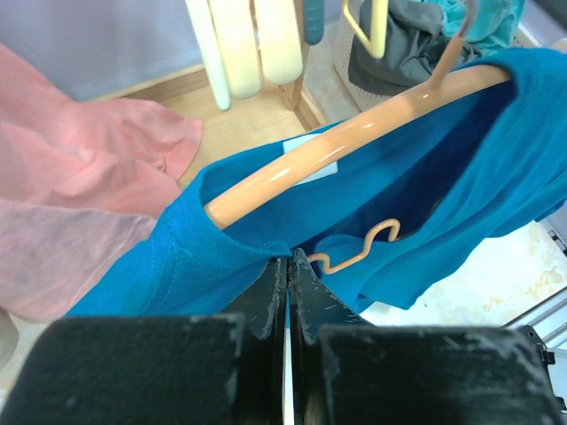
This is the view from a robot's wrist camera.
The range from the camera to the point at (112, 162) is 20.5 in.
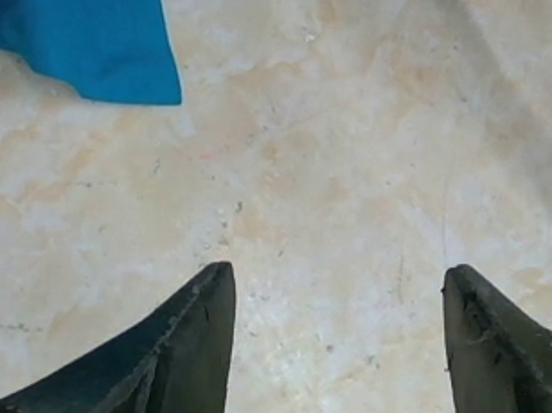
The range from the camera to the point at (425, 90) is 19.6 in.
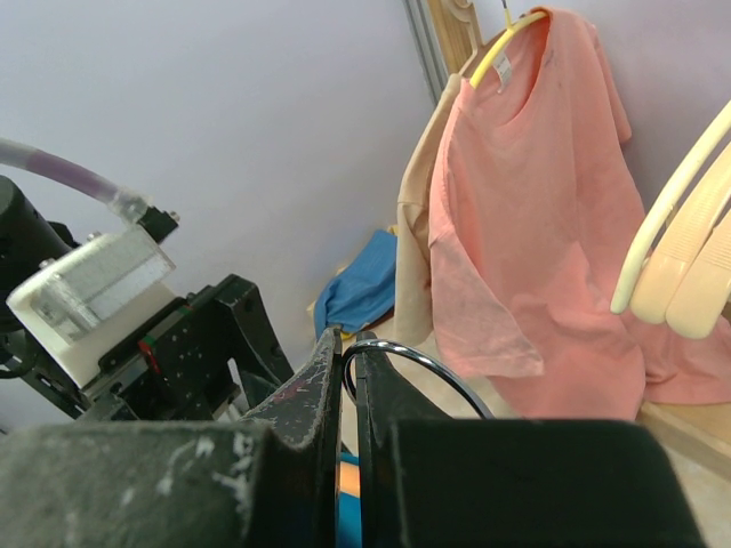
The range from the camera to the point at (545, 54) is 20.4 in.
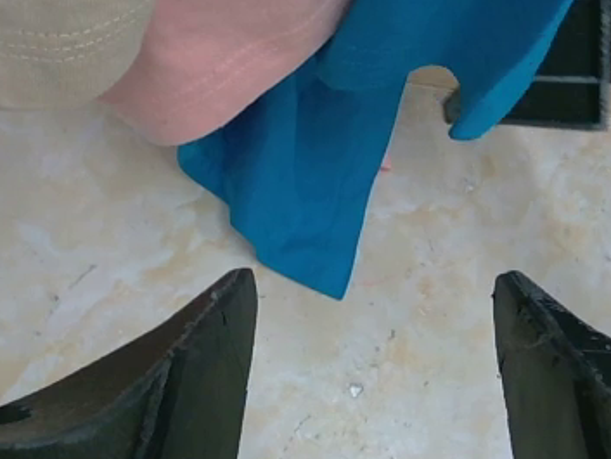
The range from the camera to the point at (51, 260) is 15.4 in.
